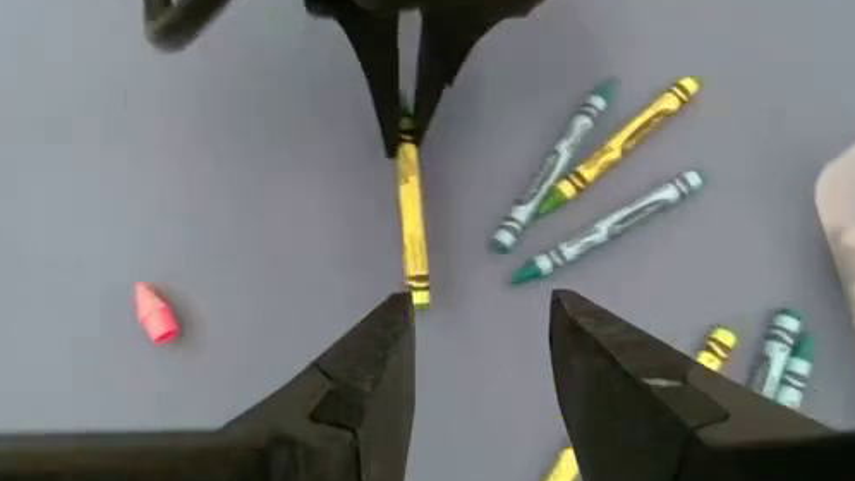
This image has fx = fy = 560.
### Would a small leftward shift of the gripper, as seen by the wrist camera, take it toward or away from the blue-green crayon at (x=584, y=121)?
Away from

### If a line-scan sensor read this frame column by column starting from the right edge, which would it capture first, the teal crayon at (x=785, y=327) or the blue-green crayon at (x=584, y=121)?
The teal crayon

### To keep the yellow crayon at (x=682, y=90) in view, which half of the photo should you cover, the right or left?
Left

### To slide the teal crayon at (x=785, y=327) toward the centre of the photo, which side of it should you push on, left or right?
Right

